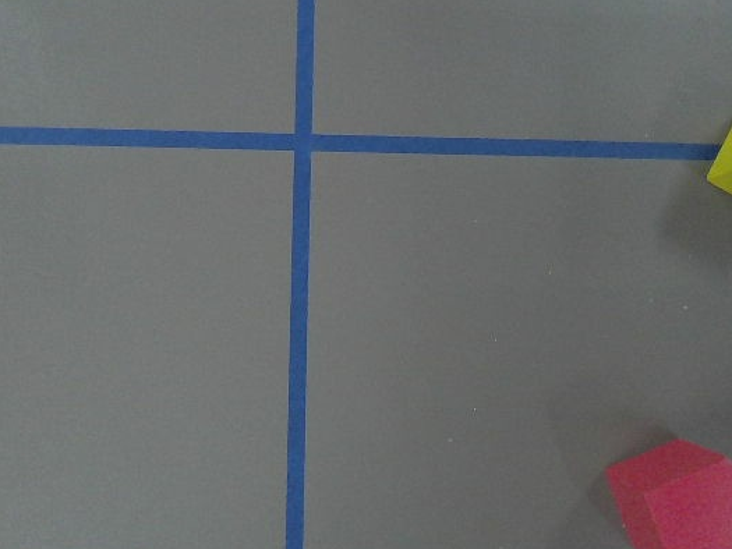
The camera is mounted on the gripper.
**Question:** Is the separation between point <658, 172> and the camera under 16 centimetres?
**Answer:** nope

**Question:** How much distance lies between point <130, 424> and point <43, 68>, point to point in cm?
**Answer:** roughly 21.2 centimetres

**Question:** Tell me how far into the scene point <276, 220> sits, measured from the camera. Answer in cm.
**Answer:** roughly 37.7 centimetres

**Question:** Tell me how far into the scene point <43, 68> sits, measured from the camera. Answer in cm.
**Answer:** roughly 37.3 centimetres

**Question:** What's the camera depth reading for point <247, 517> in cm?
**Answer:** roughly 37.0 centimetres

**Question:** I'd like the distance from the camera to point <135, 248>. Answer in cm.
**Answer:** roughly 37.2 centimetres

